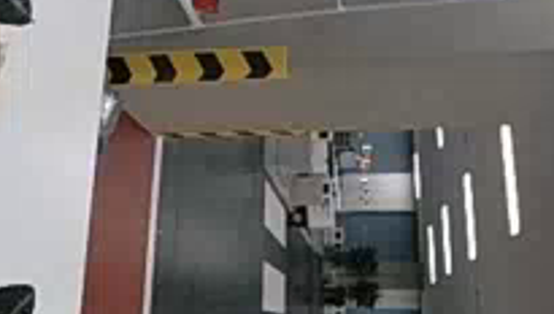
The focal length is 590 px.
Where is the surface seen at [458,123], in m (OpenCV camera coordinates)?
(0.842, -0.158, 2.767)

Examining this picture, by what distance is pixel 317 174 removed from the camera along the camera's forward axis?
8.62 metres

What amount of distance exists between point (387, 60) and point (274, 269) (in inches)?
214.94

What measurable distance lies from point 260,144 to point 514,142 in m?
2.71

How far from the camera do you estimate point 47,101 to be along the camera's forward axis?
0.48m

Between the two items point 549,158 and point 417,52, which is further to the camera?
point 549,158

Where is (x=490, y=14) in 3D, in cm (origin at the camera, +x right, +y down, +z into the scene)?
(76.7, -51.2, 213.1)

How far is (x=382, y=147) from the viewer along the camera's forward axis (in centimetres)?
1388.1

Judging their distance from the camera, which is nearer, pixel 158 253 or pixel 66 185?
pixel 66 185

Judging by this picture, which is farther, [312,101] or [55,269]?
[312,101]

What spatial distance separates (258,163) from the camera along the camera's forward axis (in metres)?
6.47

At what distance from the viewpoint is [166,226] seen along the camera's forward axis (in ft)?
10.99

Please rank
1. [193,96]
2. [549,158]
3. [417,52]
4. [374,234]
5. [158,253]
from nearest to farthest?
[417,52] → [193,96] → [158,253] → [549,158] → [374,234]

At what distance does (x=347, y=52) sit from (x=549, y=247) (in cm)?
382.7

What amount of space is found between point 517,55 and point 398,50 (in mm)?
416

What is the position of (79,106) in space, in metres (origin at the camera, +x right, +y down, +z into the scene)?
(-0.183, -0.046, 0.535)

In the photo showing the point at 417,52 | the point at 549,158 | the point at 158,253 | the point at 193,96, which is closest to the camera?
the point at 417,52

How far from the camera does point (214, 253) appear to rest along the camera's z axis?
14.564ft

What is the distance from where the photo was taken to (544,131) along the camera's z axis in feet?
17.02

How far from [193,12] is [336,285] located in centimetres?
1345.7

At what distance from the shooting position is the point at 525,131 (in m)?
5.81

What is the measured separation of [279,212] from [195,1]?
599.8 cm

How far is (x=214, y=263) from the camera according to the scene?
443.3 cm
